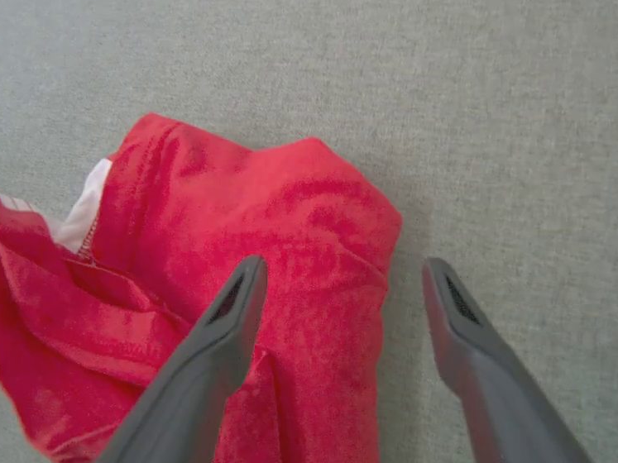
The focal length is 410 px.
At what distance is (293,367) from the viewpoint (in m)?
0.14

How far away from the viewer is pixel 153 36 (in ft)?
0.91

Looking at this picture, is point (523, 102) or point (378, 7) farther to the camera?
point (378, 7)

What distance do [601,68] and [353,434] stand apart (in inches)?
6.85

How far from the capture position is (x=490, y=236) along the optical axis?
0.493 feet

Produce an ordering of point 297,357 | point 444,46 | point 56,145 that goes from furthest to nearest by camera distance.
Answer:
point 56,145 → point 444,46 → point 297,357

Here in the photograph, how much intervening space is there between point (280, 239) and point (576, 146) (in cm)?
12.0

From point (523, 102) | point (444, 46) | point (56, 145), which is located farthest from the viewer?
point (56, 145)

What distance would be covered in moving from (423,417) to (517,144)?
0.11m

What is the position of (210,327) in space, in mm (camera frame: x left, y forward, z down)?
(19, 83, 19)

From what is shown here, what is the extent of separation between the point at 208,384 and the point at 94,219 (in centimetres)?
13.1

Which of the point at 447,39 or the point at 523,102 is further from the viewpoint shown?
the point at 447,39

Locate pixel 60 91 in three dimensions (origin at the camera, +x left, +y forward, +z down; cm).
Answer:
(17.2, 29.1, -9.7)

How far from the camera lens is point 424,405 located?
144 mm

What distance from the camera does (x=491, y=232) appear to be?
0.494 ft

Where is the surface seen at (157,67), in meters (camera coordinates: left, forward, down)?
(0.095, 0.260, -0.103)

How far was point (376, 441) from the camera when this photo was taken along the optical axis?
137 millimetres

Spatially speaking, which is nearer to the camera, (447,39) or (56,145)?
(447,39)

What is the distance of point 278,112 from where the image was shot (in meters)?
0.21

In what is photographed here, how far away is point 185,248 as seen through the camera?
0.17 meters

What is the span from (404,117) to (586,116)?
0.07 meters

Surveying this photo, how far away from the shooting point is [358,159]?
0.18m

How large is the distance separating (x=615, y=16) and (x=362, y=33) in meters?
0.12
